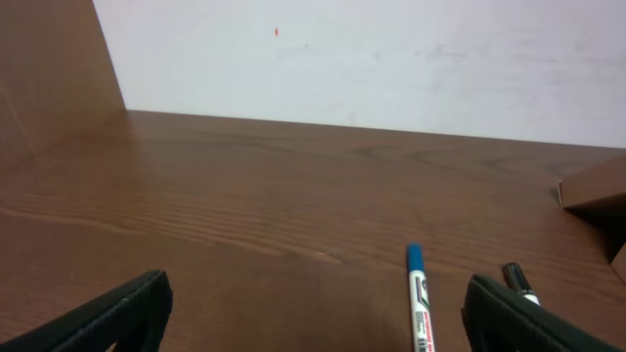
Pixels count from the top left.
<question>I want to know how far the spot at (291,209) is from the spot at (466,186). (Unit: metres)</question>
<answer>0.247 m</answer>
<question>Locate a black marker and estimate the distance from the camera (metres).</question>
<answer>(521,280), 0.291 m</answer>
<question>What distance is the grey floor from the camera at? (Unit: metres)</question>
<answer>not in the image</answer>
<question>Find the distance between the blue marker and the camera. (Unit: metres)</question>
<answer>0.269 m</answer>
<question>Where along the depth axis is the spot at (250,90), counting from the camera? (Unit: metres)</question>
<answer>0.640 m</answer>
<question>Do you have the pale wall in sight? (yes/no)</question>
<answer>yes</answer>
